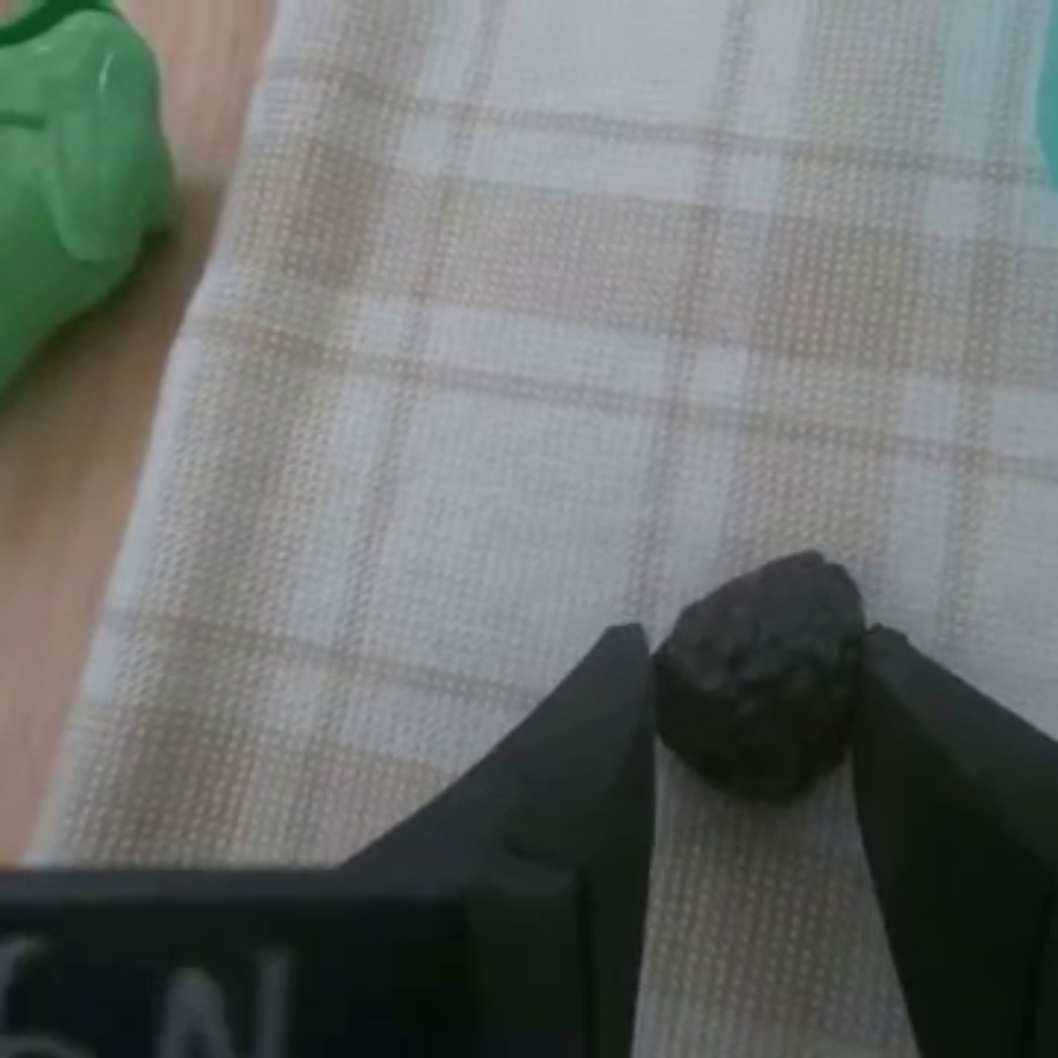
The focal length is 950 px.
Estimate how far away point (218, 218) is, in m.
0.142
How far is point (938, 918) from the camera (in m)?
0.080
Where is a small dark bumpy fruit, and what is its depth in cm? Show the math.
Position in the image: (762, 650)
Endpoints: (758, 571), (758, 797)
Span in pixels = 797 − 571 = 226 px
Physical span ≈ 2.5 cm
Distance = focal length × physical span ÷ span in pixels = 950 × 2.5 ÷ 226 = 10.5 cm
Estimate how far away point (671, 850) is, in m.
0.108
